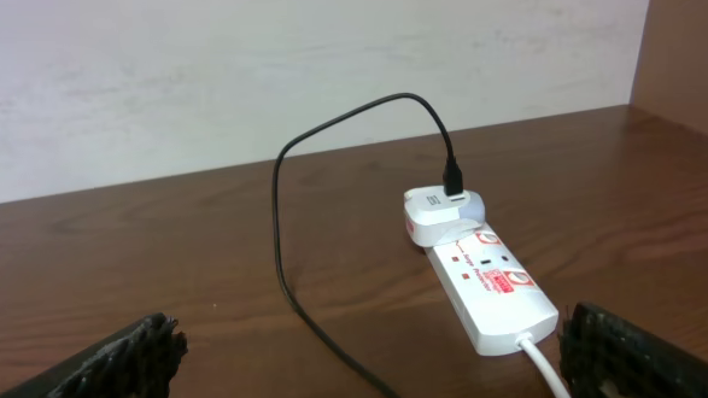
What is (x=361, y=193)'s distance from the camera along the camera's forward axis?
48.9 cm

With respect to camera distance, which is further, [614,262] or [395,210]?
[395,210]

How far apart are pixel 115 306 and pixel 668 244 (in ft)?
1.680

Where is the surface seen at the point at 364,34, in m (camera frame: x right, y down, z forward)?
(0.015, -0.225, 0.536)

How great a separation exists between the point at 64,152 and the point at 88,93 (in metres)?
0.100

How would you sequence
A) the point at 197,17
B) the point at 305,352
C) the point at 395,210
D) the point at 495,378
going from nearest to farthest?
1. the point at 495,378
2. the point at 305,352
3. the point at 395,210
4. the point at 197,17

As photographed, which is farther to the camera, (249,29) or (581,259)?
(249,29)

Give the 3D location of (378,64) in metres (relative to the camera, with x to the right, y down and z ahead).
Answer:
(0.035, -0.192, 0.559)

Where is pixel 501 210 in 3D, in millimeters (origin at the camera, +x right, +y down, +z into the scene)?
(161, 13, 425)

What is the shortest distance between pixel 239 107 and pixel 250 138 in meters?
0.047

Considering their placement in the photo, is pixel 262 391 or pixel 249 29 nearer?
pixel 262 391

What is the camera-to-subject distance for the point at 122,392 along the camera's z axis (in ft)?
0.253

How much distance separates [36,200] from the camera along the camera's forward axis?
0.573 metres

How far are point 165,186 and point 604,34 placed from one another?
695 millimetres

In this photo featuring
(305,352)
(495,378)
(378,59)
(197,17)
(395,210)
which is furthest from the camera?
(378,59)

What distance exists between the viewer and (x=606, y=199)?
0.422 m

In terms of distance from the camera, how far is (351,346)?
292mm

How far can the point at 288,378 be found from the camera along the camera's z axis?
0.900 ft

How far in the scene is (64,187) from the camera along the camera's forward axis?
582 mm

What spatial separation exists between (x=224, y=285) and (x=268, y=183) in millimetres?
196

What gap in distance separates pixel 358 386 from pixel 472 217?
17.4cm

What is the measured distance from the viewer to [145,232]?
1.531 feet

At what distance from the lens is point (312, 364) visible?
0.925 feet
